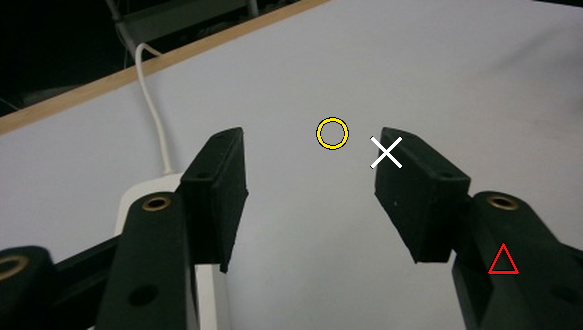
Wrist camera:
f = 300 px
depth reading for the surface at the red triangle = 5.8 cm
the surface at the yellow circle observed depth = 31.4 cm
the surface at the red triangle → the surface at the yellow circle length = 26.1 cm
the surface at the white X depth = 10.4 cm
